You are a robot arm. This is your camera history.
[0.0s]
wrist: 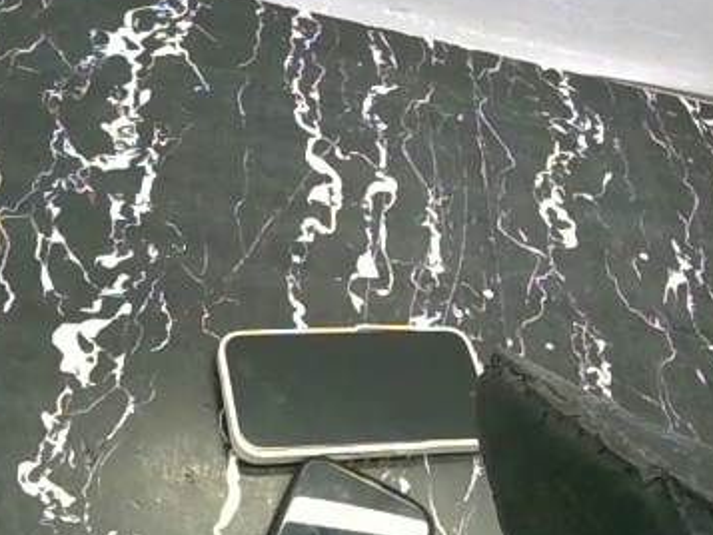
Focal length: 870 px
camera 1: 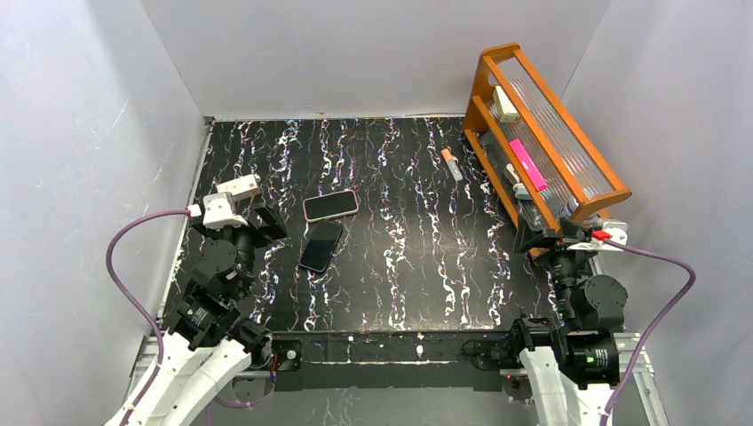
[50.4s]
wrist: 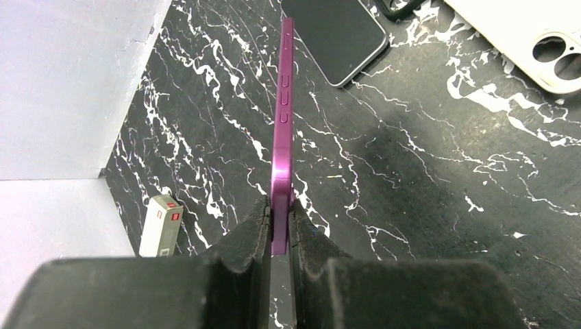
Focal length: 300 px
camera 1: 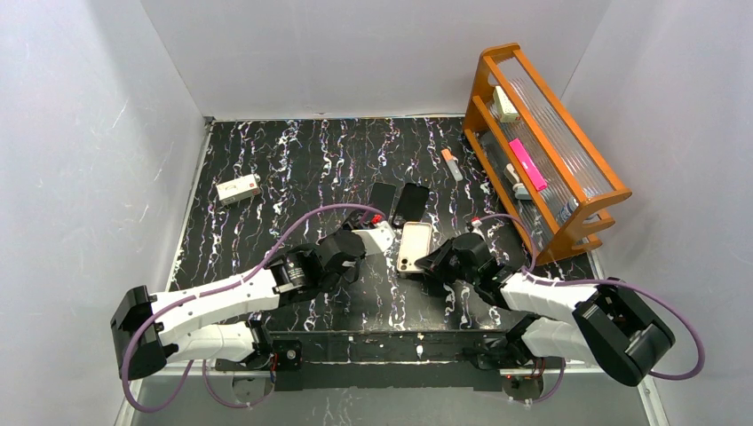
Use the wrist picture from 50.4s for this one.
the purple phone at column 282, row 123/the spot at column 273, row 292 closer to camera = The purple phone at column 282, row 123.
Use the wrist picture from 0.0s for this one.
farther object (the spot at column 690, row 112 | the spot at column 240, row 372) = The spot at column 690, row 112.
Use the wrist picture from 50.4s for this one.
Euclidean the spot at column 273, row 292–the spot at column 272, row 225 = 10.8 in.
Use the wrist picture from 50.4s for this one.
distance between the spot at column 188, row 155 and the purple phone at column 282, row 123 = 15.4 in.
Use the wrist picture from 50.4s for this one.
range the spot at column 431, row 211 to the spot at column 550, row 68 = 5.1 in.
